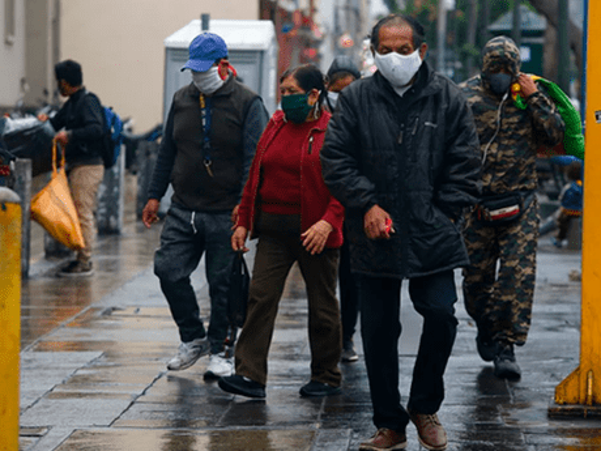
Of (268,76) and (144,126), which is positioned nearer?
(268,76)

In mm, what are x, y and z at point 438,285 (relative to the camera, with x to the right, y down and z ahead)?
(551, 240, 9747)

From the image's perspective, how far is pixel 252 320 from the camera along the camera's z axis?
11741 mm

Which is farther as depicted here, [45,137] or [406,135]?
[45,137]

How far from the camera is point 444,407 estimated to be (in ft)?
37.3

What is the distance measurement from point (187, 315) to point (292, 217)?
150 centimetres

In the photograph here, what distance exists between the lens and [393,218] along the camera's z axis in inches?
379

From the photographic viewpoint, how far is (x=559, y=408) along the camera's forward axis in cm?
1081

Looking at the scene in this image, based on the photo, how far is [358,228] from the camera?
9.80m

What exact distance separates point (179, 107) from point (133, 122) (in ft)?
116

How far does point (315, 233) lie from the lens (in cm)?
1063

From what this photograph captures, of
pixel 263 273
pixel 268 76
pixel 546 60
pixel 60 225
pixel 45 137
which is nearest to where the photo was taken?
pixel 263 273

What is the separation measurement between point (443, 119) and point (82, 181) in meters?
11.9

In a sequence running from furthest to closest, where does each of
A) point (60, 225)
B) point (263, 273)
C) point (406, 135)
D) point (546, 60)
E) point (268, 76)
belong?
point (546, 60) → point (268, 76) → point (60, 225) → point (263, 273) → point (406, 135)

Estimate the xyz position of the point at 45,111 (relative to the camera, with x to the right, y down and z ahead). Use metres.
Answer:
(-2.94, -1.31, 28.15)

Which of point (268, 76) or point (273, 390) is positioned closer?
point (273, 390)

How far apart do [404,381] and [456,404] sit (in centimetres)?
123

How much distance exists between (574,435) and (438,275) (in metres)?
1.00

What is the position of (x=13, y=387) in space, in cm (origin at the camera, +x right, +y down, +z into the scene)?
(-62, 35, 527)

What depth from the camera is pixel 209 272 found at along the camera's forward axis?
42.4 feet

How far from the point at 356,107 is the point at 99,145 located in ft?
37.5

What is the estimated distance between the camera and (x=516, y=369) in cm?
1260

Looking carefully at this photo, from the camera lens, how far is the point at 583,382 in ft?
35.5
